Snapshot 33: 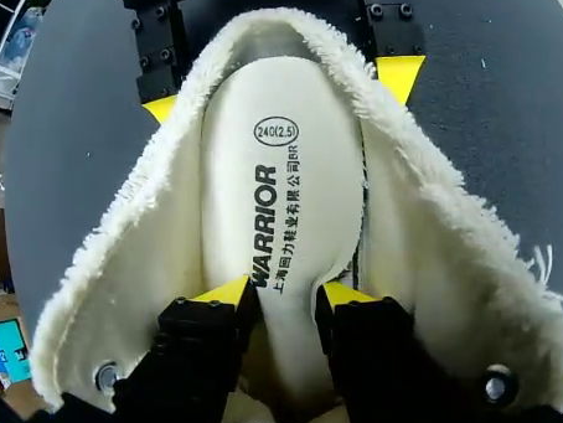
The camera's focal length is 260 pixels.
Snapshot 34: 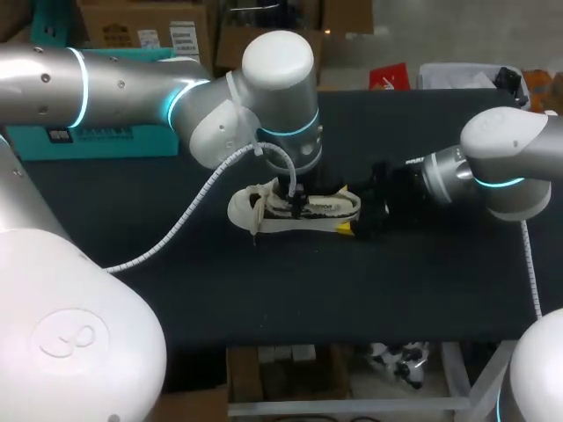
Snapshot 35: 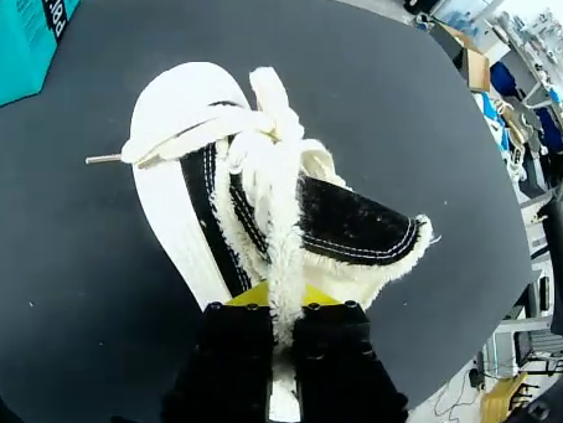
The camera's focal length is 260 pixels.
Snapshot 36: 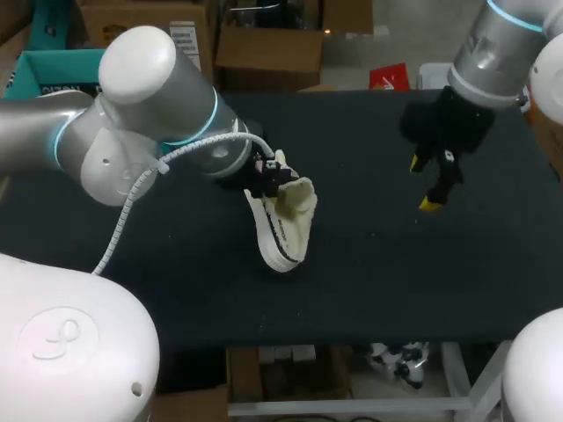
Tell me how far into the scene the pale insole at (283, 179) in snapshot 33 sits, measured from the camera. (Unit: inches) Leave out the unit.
3.9
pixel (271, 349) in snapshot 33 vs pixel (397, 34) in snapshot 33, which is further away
pixel (271, 349) in snapshot 33
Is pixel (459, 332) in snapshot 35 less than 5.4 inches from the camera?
No
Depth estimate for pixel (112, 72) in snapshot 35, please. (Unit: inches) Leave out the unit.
8.9
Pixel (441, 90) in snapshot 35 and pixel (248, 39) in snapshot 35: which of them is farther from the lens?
pixel (441, 90) in snapshot 35
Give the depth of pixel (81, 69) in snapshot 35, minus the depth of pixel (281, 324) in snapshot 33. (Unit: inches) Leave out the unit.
4.4
